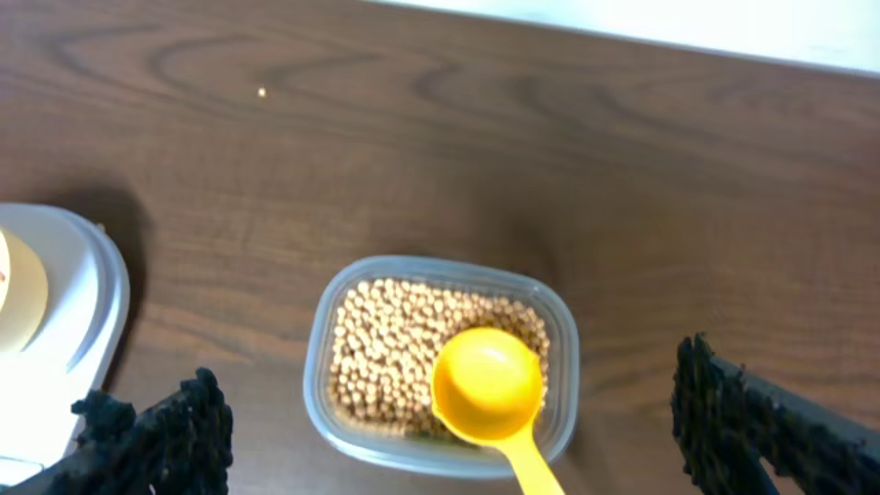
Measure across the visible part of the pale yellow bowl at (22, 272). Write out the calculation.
True size ≈ 6.4 cm
Edge pixels: (24, 244), (24, 347)
Size in pixels = 347 - 244 = 103 px
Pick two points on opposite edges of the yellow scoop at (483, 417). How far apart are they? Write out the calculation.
True size ≈ 5.4 cm
Edge pixels: (445, 424), (539, 407)
Size in pixels = sqrt((539 - 445)^2 + (424 - 407)^2) = 96 px
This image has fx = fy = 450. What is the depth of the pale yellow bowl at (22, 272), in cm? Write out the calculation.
Distance from the camera = focal length * true size / size in pixels = 450 * 6.4 / 103 = 28.0 cm
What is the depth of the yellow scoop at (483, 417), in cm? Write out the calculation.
Distance from the camera = focal length * true size / size in pixels = 450 * 5.4 / 96 = 25.3 cm
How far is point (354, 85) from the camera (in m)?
0.403
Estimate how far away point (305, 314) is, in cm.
33.7
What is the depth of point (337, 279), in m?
0.275
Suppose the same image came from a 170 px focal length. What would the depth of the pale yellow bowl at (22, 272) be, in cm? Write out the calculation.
Distance from the camera = focal length * true size / size in pixels = 170 * 6.4 / 103 = 10.6 cm
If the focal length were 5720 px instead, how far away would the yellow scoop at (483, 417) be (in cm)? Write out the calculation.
Distance from the camera = focal length * true size / size in pixels = 5720 * 5.4 / 96 = 321.8 cm
